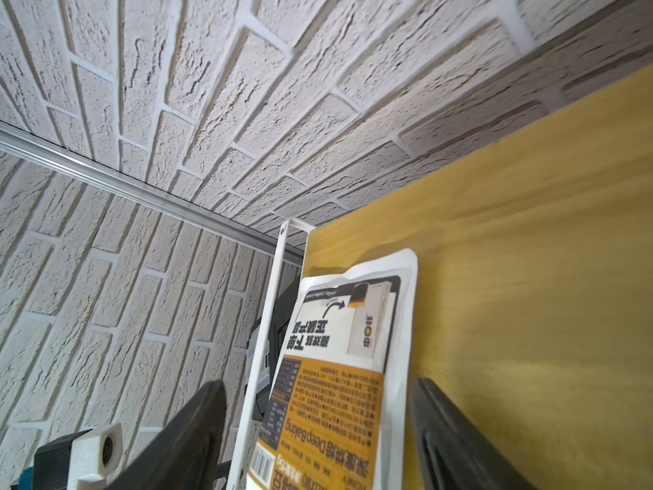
> Say whether the point at column 581, row 158 sits closer to the lens than the point at column 369, row 214 does. Yes or no?
yes
> So how far away from us is the point at column 81, row 79 in this picture, in centimeters?
The depth is 32.5cm.
> Which of these is closer to the viewer: the point at column 429, row 243 or the point at column 588, row 64?
The point at column 429, row 243 sits closer.
